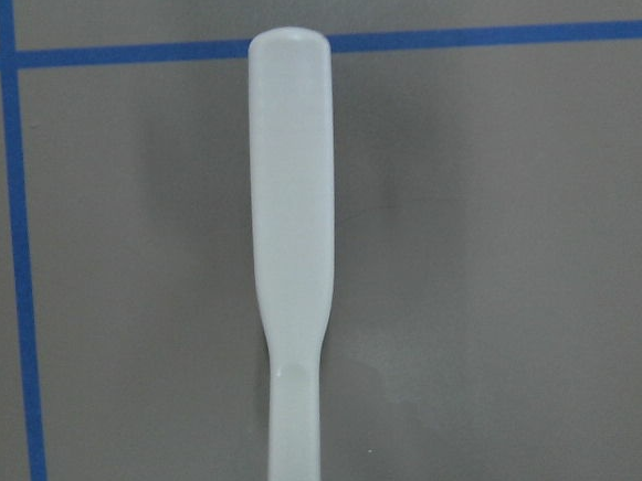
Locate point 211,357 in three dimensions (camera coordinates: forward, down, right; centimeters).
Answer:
(30.0, 6.9, -6.4)

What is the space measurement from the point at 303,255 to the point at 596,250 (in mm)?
173

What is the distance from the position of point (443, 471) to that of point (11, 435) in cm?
25.8

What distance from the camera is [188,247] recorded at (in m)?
0.295

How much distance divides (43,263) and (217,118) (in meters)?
0.132

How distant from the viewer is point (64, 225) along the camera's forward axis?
0.963ft

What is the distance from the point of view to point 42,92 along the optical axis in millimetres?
287

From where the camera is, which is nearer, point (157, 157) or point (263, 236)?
point (263, 236)

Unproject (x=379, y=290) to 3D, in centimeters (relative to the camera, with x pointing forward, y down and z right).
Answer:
(29.6, 2.9, 3.4)

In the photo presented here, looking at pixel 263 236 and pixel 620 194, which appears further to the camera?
pixel 620 194

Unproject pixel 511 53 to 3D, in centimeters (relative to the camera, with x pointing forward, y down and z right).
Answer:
(28.4, -10.4, 10.6)

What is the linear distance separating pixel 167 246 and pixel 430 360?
166 millimetres

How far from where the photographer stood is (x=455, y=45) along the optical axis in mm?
284

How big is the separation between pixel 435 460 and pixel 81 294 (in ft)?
0.755

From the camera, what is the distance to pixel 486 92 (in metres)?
0.286

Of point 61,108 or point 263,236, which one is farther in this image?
point 61,108

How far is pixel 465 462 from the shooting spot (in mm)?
304

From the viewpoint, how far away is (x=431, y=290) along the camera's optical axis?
0.970 feet

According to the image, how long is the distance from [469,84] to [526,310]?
133mm

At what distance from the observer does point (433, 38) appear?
0.283m

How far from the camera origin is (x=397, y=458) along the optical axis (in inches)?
11.96
